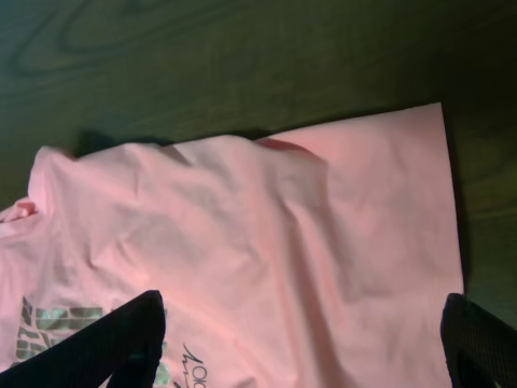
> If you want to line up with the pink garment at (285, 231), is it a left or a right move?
Left.
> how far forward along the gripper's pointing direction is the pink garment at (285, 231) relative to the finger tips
Roughly 144 millimetres.
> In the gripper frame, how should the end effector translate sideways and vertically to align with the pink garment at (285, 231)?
Left: 13 millimetres, down: 58 millimetres.
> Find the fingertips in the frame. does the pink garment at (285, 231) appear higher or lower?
Higher.
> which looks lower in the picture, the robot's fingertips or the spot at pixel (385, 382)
The spot at pixel (385, 382).
